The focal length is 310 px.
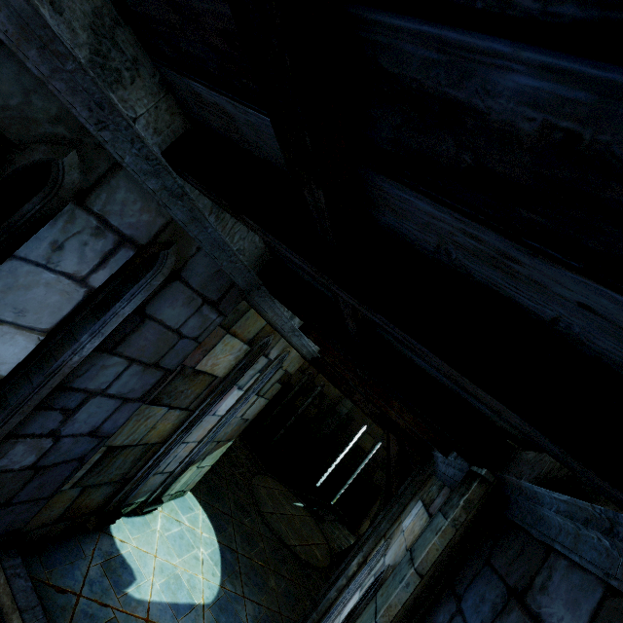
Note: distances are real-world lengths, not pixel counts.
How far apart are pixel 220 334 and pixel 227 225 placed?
170cm

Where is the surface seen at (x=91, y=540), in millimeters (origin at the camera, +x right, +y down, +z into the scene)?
(-3028, 3162, 4297)

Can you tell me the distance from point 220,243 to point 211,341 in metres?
1.51

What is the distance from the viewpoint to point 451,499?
2.76 m

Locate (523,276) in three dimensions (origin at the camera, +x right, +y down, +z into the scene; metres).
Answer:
(0.67, -0.11, 0.98)

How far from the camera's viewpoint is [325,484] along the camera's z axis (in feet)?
44.8

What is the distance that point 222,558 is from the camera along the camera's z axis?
591 centimetres

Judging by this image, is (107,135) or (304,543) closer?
(107,135)

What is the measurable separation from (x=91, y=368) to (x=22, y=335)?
2.30ft

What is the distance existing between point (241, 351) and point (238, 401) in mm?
1357

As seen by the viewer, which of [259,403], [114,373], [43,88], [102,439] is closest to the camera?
[43,88]

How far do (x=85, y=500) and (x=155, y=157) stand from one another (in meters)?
4.41

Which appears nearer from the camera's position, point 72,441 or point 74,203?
point 74,203

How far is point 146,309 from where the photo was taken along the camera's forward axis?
288 cm

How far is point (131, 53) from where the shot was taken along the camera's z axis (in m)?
1.64

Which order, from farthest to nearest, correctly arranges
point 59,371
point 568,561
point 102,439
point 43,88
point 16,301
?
1. point 102,439
2. point 59,371
3. point 16,301
4. point 43,88
5. point 568,561

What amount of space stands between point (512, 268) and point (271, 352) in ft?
15.8

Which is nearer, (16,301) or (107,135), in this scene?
(107,135)

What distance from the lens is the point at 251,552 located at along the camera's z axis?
673 centimetres

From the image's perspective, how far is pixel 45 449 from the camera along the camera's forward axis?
298cm

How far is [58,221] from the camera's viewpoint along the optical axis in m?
1.97

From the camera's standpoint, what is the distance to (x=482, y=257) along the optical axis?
105 cm

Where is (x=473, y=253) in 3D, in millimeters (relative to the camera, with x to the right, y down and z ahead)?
(553, -198, 1062)
